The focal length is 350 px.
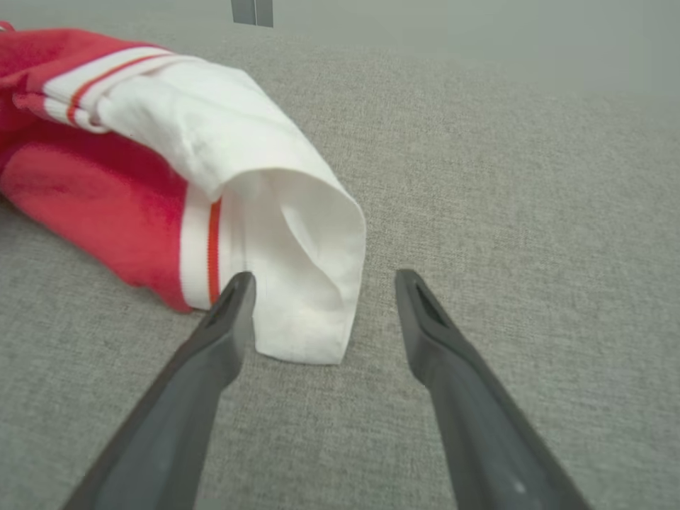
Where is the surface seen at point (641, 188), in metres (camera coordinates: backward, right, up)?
(-0.210, 0.172, 0.038)

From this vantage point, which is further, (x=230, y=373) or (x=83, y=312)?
(x=83, y=312)

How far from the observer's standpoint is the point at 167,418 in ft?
0.194

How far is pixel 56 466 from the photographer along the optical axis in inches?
3.80

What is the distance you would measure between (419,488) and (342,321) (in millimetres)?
55

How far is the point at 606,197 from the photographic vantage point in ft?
0.651

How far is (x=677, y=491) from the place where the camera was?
4.57 inches

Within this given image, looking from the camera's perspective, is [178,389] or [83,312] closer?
[178,389]

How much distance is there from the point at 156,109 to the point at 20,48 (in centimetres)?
6.9

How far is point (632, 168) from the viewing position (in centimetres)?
22.2

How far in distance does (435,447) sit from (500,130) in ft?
0.632

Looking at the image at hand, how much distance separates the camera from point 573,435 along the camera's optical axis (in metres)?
0.122

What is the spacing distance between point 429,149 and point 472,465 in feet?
0.566

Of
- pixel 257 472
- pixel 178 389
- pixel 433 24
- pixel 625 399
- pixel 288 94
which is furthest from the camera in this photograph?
pixel 433 24

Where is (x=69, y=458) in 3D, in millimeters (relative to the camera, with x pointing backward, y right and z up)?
(-98, -83, -63)

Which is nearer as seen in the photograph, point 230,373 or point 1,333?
point 230,373

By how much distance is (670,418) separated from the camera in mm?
130

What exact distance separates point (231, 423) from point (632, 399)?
5.61 inches

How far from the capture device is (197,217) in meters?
0.117

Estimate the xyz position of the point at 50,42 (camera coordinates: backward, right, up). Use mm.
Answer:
(-110, -101, 75)

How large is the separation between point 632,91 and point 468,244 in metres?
0.267

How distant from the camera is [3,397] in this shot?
0.340ft

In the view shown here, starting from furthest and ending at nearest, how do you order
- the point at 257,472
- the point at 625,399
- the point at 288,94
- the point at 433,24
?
the point at 433,24 → the point at 288,94 → the point at 625,399 → the point at 257,472
